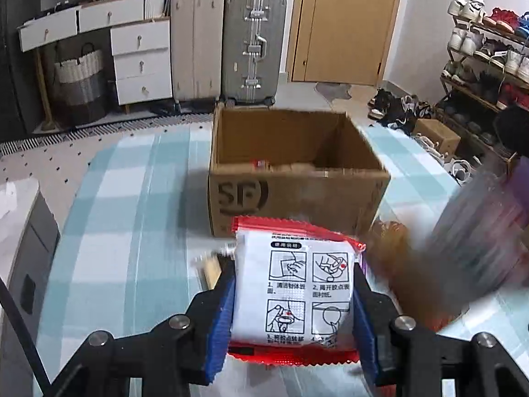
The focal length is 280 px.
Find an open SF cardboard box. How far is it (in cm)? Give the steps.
Location: (295, 183)
Edge pixels: (208, 170), (390, 179)
Size in the image = sqrt((390 - 208)^2 + (179 - 170)^2) = 182 px
True size: about 22.8 cm
Distance from the camera = focal length * true size / size in the image = 280 * 22.8 / 182 = 35.1 cm
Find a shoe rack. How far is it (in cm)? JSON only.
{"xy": [498, 59], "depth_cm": 132.2}
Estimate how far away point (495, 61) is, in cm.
133.2
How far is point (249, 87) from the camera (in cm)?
195.9
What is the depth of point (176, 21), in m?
1.46
